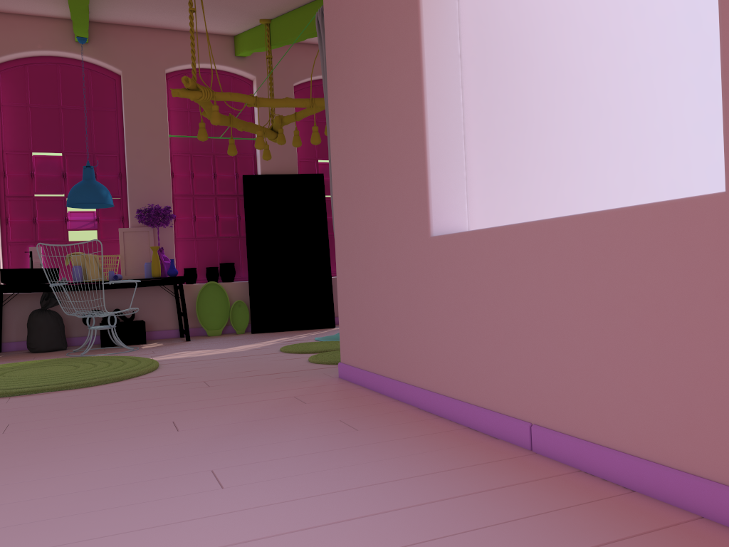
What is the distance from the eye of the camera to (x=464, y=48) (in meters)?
3.45

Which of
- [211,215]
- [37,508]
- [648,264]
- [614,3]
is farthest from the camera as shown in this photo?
[211,215]

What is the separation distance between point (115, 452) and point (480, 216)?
218cm

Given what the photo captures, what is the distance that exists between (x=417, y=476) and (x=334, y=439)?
655 millimetres

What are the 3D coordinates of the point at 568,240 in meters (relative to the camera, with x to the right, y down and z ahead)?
(0.75, -0.15, 2.32)

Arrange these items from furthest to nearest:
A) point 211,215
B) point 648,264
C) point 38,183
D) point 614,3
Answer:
point 211,215 > point 38,183 > point 614,3 > point 648,264

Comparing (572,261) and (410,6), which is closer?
(572,261)

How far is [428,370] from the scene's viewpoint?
132 inches

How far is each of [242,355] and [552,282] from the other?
14.1 feet

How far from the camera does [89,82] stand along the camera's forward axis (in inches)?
325

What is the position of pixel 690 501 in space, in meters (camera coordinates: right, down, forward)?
(0.96, 0.65, 1.87)

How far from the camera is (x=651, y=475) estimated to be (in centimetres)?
200

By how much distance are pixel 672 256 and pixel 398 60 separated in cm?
210

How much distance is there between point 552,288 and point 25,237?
24.6 ft

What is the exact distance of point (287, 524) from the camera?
1.92 m

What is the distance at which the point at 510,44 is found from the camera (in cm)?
357

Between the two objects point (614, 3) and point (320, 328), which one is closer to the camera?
point (614, 3)

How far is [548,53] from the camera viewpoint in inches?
144

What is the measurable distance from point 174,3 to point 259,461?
17.3 ft

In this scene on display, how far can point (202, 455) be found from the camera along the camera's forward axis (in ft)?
8.95

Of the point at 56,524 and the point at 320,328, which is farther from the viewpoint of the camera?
the point at 320,328

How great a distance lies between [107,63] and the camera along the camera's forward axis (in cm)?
815

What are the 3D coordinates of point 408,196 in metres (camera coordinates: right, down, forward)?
(0.24, -0.46, 3.47)
